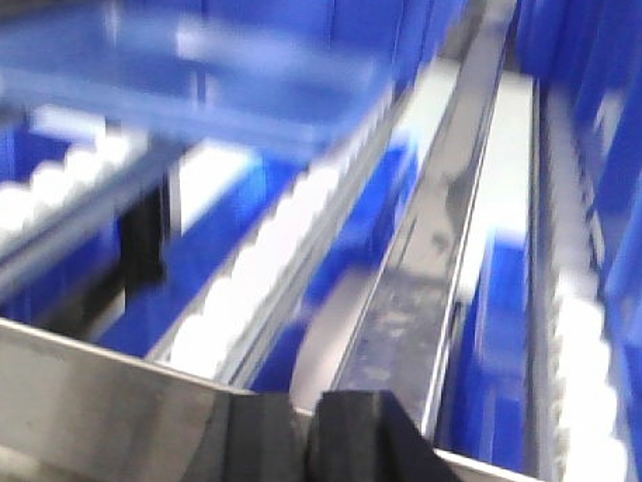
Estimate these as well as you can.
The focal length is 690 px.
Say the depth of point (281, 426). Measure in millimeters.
103mm
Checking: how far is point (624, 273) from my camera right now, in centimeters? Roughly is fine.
37cm
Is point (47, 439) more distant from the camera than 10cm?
yes
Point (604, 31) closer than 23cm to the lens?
no
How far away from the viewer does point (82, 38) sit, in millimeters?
640mm
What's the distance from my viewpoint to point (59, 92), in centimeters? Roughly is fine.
49cm
